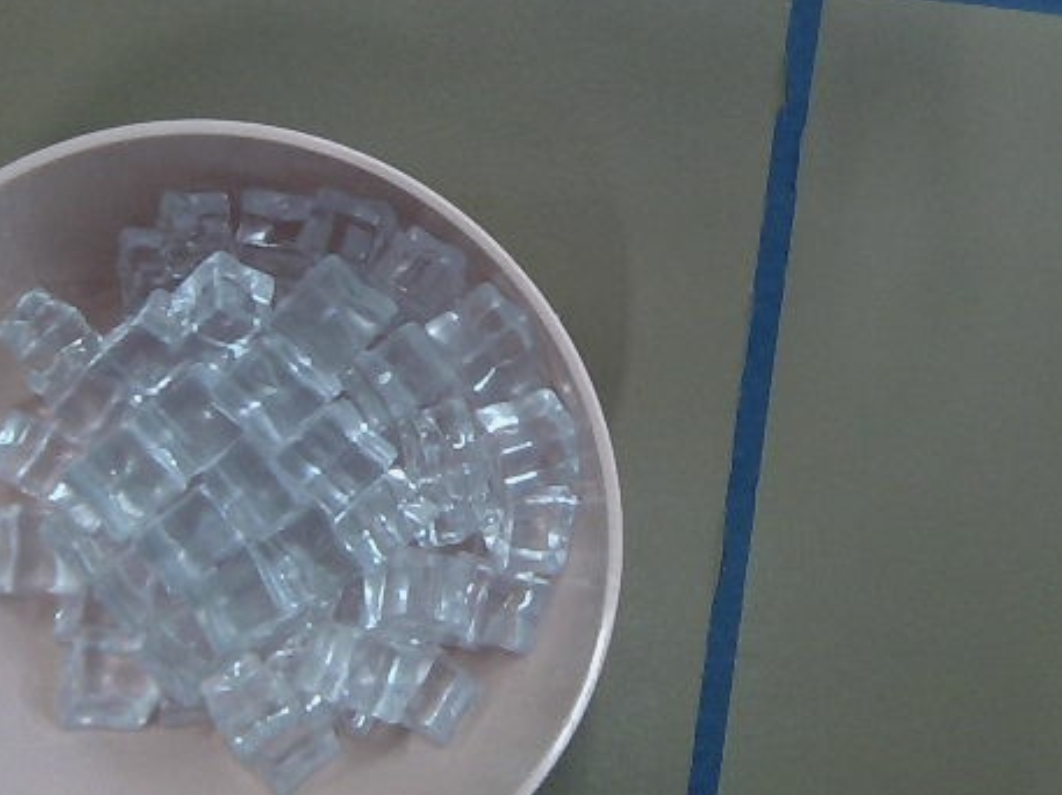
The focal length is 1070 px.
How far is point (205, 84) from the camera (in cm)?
35.0
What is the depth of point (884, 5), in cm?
34.9
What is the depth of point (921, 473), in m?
0.36
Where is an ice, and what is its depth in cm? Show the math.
Position in the image: (19, 566)
Opposite edges: (26, 505), (26, 593)
Size in the image = 593 - 505 = 88 px
True size ≈ 2.6 cm
Distance = focal length * true size / size in the image = 1070 * 2.6 / 88 = 31.6 cm
